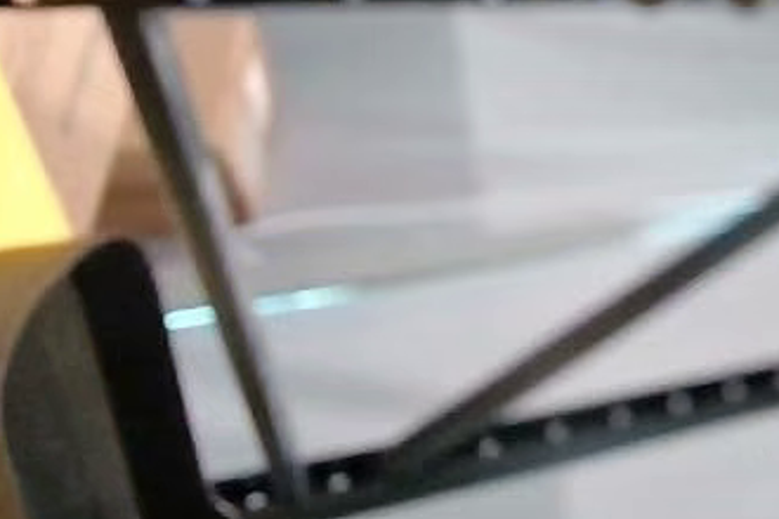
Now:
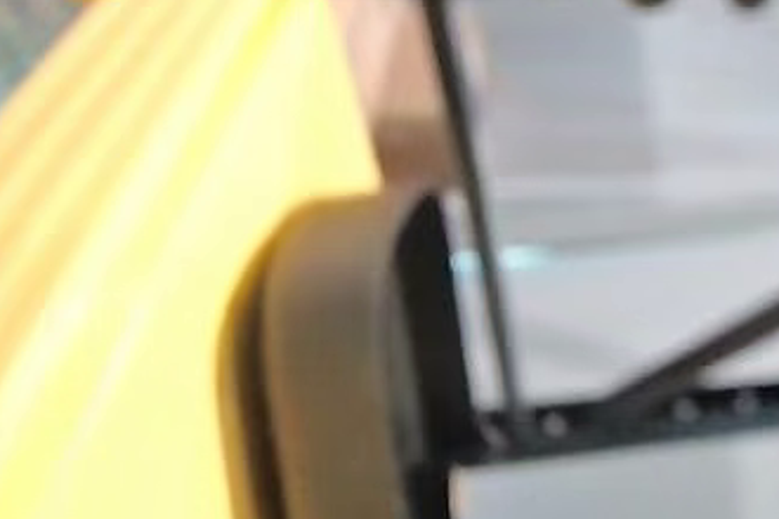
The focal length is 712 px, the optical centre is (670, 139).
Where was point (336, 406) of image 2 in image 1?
out of view
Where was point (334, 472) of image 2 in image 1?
out of view
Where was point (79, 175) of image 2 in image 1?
out of view
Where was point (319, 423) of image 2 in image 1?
out of view
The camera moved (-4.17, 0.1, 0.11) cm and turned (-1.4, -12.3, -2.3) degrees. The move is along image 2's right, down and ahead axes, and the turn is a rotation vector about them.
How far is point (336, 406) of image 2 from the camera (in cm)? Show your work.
In image 1: out of view, so can't triangulate
Depth ≈ 21.1 cm
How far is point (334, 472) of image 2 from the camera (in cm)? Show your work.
In image 1: out of view, so can't triangulate
Depth ≈ 21.2 cm
